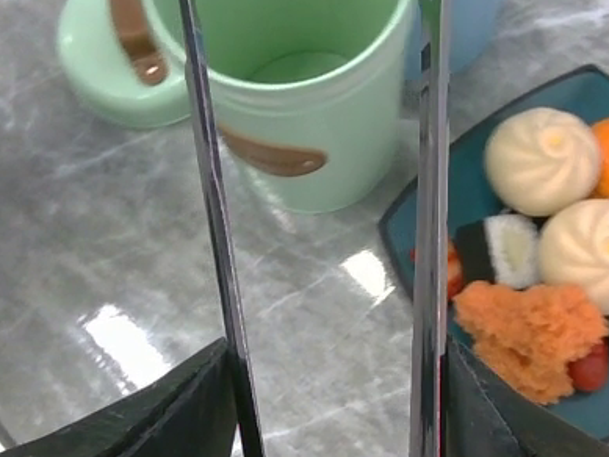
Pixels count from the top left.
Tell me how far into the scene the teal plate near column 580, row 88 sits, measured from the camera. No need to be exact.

36 centimeters

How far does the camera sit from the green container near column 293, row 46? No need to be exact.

38 centimeters

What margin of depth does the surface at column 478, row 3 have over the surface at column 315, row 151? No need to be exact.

5 centimeters

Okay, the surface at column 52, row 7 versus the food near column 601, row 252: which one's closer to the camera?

the food near column 601, row 252

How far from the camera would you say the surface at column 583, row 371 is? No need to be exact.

31 centimeters

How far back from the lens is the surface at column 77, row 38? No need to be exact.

39 centimeters

